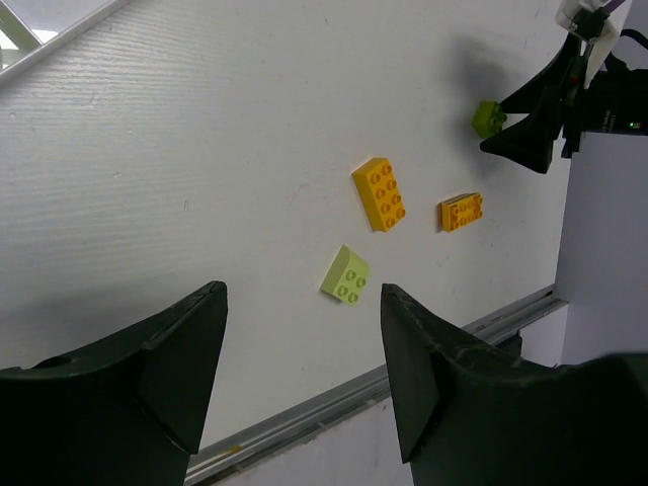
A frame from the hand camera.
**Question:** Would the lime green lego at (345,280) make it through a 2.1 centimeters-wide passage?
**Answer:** No

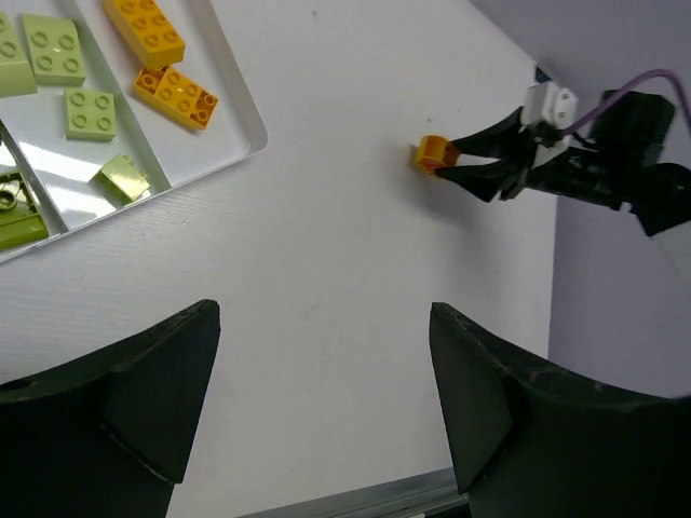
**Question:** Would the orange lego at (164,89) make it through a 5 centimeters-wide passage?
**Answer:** Yes

